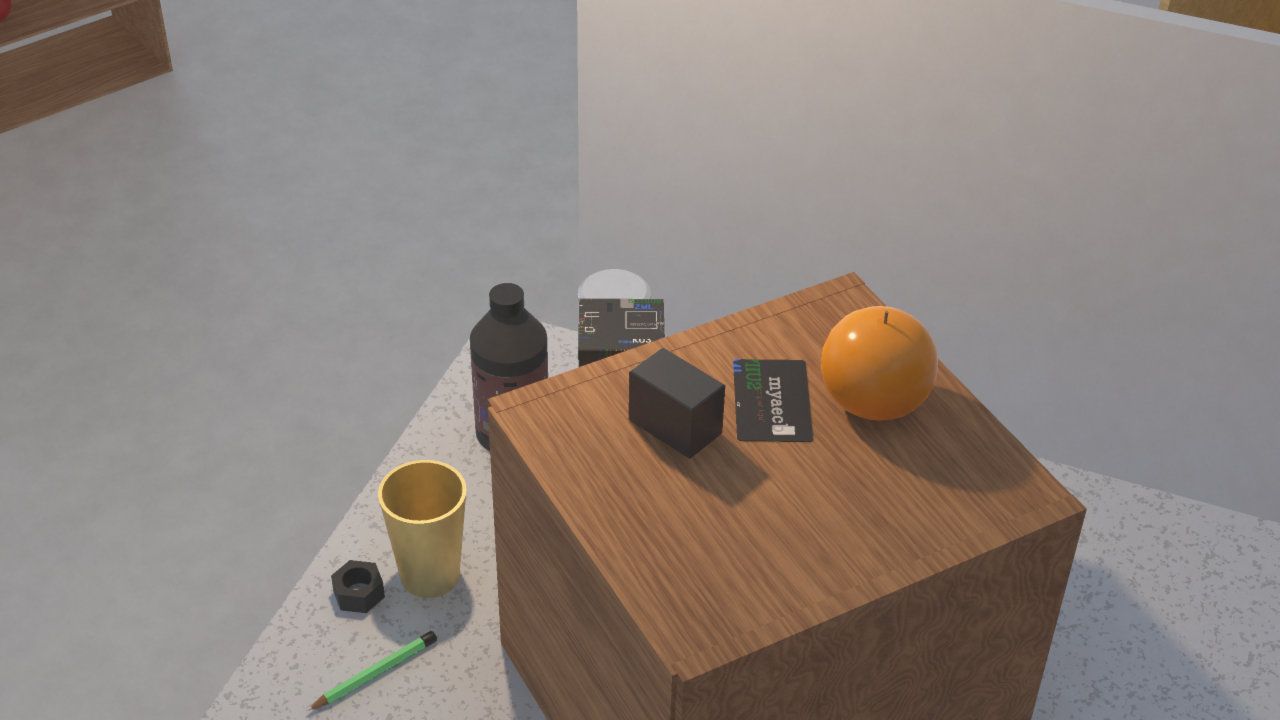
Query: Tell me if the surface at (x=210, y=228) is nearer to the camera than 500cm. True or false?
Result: true
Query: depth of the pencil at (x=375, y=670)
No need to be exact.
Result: The pencil at (x=375, y=670) lies at roughly 144cm from the camera.
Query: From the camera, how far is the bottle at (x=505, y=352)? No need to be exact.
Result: Along the camera's viewing axis, the bottle at (x=505, y=352) is 156cm out.
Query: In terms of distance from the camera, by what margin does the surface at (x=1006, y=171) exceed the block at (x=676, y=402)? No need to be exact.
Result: The difference in camera distance, the surface at (x=1006, y=171) minus the block at (x=676, y=402), is 53cm.
